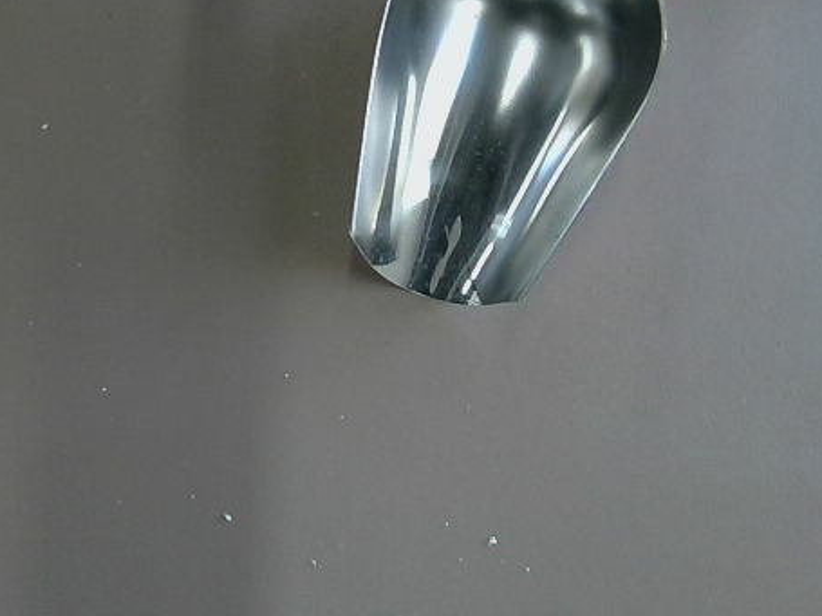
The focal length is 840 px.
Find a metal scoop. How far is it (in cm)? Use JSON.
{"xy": [506, 152], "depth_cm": 30.9}
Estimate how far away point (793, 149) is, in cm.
33.6
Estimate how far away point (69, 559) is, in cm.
32.1
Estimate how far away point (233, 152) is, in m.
0.33
